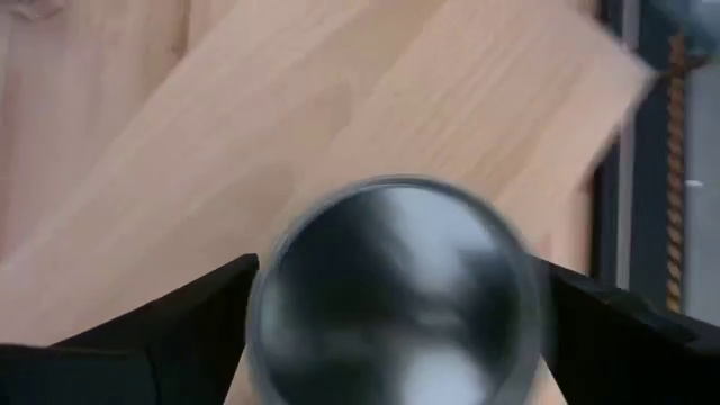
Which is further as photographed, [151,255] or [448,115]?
[448,115]

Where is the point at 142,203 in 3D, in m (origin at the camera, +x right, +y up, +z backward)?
(-0.100, 0.001, -0.170)

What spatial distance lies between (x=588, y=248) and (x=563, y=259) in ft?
0.097

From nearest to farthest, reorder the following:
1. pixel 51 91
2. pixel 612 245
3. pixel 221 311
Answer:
pixel 221 311
pixel 51 91
pixel 612 245

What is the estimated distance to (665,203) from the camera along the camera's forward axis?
364 mm

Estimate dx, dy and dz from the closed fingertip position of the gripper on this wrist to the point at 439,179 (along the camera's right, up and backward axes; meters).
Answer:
(0.032, 0.032, -0.080)

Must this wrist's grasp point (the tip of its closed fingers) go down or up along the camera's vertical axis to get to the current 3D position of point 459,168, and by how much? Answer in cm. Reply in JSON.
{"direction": "up", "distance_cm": 3.8}

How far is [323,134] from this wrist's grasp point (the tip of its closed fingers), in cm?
9.5

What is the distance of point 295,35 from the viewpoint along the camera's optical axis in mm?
183

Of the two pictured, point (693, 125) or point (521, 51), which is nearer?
point (521, 51)

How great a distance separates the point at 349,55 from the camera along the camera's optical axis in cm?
18.7

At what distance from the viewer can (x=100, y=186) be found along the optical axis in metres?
0.168

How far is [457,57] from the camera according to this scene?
195mm

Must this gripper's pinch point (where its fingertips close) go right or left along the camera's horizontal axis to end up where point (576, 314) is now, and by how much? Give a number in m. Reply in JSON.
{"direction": "right", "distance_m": 0.038}

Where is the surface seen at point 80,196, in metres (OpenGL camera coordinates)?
(-0.127, 0.004, -0.167)

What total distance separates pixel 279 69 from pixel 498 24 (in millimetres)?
121

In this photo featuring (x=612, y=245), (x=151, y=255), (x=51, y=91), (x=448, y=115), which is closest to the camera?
(x=151, y=255)

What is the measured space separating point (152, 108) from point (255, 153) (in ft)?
0.172

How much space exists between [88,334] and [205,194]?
4.66 inches

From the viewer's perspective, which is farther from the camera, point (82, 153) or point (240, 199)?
point (82, 153)

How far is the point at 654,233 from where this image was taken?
357mm

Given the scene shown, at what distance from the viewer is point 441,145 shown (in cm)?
19.1

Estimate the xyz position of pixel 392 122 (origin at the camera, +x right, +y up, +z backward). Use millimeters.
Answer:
(18, 43, -188)

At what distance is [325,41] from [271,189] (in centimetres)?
8.0

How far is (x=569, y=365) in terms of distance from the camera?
84mm

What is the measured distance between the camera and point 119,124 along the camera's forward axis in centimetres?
30.6

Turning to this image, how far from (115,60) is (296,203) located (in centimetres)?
25.1
